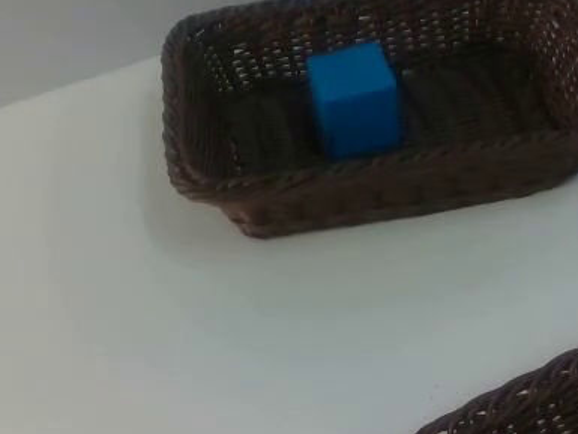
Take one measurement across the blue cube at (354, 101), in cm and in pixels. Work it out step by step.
Physical span ≈ 5.3 cm
Edges: (316, 109), (397, 92)
Apparent span = sqrt((397 - 316)^2 + (109 - 92)^2) = 83 px
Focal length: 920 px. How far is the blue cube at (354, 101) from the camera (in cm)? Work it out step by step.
Distance from the camera = focal length * physical span / apparent span = 920 * 5.3 / 83 = 58.7 cm
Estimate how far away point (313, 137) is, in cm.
64.0
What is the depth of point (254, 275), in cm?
58.1
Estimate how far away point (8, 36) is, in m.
0.687
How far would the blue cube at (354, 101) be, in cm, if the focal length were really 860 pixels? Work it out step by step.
Distance from the camera = focal length * physical span / apparent span = 860 * 5.3 / 83 = 54.9 cm
